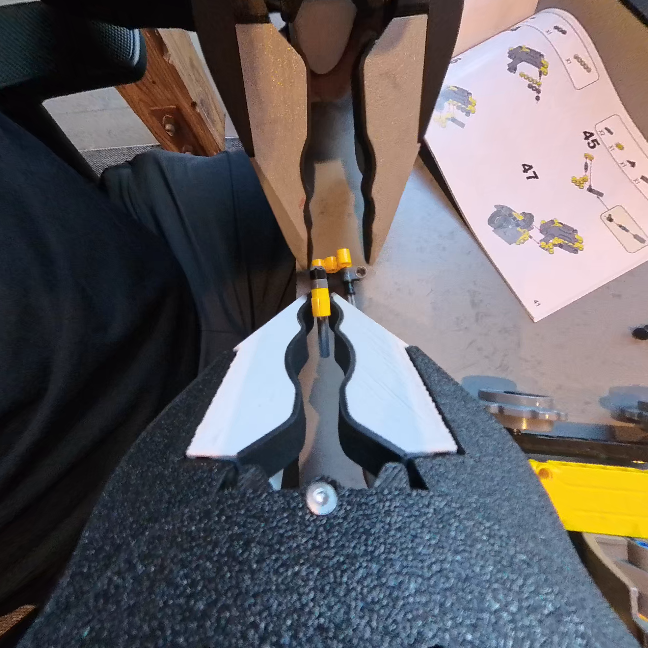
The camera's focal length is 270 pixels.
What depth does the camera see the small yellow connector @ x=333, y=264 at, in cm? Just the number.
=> 15.5
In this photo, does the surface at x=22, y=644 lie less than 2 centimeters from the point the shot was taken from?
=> no
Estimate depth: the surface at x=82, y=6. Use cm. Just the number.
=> 21.7
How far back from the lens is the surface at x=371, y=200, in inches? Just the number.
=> 5.4
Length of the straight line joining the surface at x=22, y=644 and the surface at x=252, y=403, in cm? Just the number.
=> 4.9
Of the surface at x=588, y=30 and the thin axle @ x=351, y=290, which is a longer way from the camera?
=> surface at x=588, y=30
